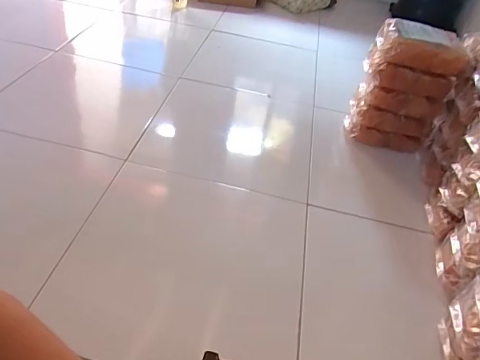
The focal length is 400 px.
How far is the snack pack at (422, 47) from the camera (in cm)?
87.8
